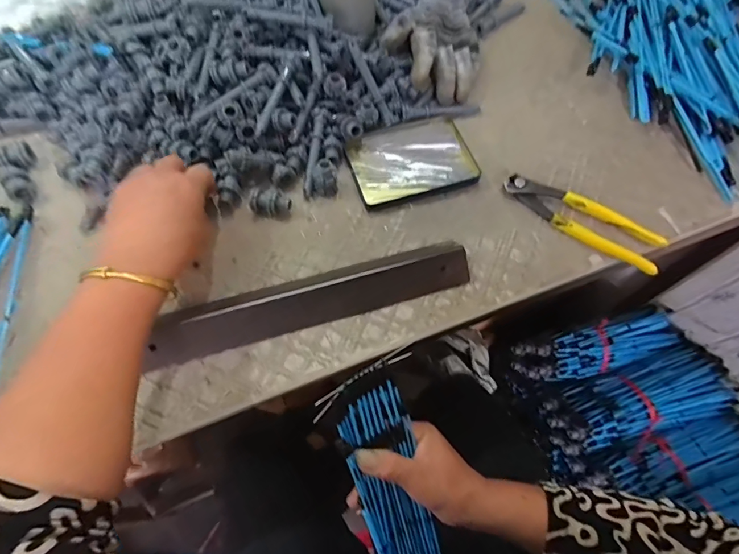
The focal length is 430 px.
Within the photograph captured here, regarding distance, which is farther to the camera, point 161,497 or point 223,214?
point 161,497

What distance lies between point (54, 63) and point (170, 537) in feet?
3.08

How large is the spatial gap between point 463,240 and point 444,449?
0.645 feet

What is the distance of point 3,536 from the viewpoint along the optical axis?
0.20 meters

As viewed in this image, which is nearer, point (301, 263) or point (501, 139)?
point (301, 263)

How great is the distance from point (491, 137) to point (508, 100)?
0.07m

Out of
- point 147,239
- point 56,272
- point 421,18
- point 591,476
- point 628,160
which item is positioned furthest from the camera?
point 591,476

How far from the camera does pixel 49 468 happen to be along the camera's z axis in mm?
221

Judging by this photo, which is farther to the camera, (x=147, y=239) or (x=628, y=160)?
(x=628, y=160)

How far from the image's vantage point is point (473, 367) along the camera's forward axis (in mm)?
953

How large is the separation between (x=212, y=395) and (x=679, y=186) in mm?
514

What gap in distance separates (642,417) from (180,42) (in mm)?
841

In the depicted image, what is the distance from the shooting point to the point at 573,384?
2.481ft

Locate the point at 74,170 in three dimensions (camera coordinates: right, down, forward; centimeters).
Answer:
(-28.5, -10.4, 43.1)

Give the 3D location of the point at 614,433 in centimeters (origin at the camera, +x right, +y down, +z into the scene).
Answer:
(40.3, 25.7, 70.0)

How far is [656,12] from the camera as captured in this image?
1.650 ft

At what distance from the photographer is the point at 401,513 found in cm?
40.2

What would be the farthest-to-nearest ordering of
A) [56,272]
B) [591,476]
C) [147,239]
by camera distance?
[591,476]
[56,272]
[147,239]

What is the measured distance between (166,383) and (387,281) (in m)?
0.20

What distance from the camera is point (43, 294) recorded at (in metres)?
0.40

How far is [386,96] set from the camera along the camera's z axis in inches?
19.10

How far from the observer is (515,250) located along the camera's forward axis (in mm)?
425

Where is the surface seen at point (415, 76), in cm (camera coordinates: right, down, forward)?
(5.2, -22.4, 48.3)
